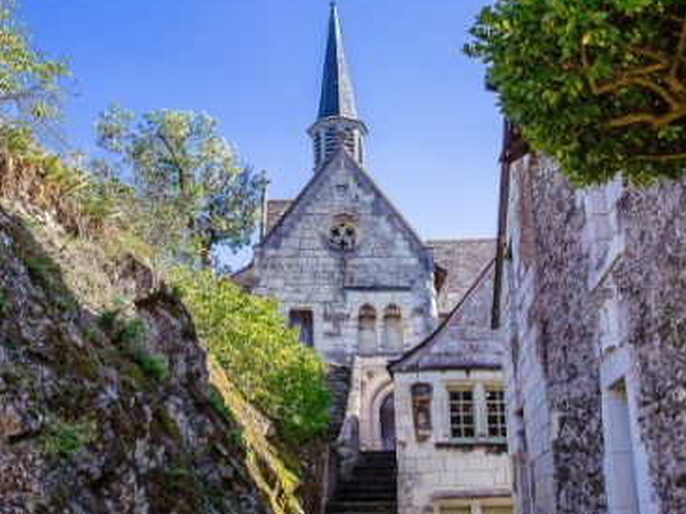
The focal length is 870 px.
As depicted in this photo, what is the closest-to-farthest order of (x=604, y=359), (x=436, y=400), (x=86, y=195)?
(x=604, y=359), (x=86, y=195), (x=436, y=400)

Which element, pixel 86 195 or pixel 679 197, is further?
pixel 86 195

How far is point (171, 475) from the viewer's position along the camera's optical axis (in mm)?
7356

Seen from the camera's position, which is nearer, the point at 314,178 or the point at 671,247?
the point at 671,247

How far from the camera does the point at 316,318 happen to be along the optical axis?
2759cm

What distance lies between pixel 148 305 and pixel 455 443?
7.99 m

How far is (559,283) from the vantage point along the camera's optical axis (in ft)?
31.9

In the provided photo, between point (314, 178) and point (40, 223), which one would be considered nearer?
point (40, 223)

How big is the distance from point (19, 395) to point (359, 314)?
22.4 metres

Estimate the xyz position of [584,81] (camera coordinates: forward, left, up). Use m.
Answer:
(4.66, -1.30, 0.95)

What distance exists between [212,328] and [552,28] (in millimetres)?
11340

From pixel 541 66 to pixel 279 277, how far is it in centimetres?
2376

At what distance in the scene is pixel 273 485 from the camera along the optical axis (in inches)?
487

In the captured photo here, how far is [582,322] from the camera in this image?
887 cm

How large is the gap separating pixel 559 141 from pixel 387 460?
15.9 metres

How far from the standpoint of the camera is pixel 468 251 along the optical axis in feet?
110

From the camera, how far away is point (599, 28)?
166 inches

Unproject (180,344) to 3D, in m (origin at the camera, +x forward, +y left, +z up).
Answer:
(10.60, 1.98, -1.06)

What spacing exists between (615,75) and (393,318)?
23815 mm

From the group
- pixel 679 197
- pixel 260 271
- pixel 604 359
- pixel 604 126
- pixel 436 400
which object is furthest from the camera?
pixel 260 271

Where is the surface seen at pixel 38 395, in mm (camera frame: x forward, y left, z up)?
(5941, 2076, -939)

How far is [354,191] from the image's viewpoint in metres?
29.2

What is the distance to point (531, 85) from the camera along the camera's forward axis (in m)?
4.58
